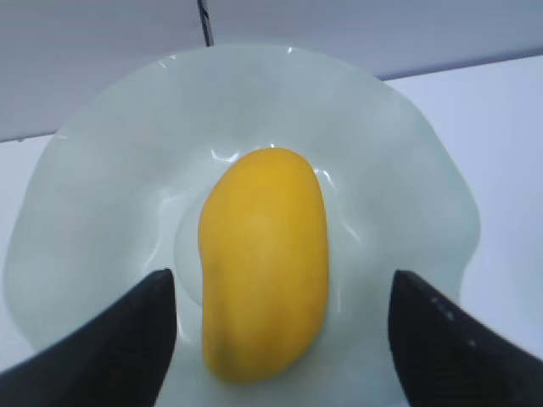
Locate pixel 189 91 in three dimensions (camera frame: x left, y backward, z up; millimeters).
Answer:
(46, -235, 54)

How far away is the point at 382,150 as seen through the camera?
0.777 feet

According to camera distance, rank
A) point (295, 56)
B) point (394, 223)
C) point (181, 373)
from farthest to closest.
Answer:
point (295, 56) → point (394, 223) → point (181, 373)

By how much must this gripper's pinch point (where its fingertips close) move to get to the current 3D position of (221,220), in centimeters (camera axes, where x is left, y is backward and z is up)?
(2.7, -8.0, 2.0)

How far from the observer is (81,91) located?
263 millimetres

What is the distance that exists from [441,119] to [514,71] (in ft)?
0.232

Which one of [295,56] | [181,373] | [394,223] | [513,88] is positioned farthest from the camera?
[513,88]

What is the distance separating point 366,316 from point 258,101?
13.6cm

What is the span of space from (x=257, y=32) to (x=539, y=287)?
0.712ft

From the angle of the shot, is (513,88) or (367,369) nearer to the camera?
(367,369)

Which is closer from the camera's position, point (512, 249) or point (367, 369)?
point (367, 369)

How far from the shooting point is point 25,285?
19.1cm

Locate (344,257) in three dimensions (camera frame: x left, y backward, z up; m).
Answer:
(-0.041, -0.238, -0.039)

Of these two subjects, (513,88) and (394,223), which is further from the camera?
(513,88)

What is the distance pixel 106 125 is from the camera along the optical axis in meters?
0.222

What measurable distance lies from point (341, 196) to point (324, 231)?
48 mm

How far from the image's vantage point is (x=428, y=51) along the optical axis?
302 mm

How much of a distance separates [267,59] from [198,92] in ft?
0.147

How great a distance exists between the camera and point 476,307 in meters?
0.229

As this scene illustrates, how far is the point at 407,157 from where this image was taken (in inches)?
8.84

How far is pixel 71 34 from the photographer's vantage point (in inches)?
8.95

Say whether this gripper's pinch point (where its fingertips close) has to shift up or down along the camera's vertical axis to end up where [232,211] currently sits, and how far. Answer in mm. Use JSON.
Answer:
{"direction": "up", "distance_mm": 24}

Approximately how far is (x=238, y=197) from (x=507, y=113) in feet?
0.657

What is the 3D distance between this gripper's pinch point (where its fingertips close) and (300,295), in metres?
0.073

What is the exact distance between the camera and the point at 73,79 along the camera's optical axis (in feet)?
0.833

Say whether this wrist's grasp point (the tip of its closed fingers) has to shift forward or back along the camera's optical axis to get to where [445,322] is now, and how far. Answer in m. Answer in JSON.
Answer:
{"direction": "back", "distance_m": 0.032}

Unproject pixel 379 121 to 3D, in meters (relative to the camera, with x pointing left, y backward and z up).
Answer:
(-0.061, -0.236, 0.038)
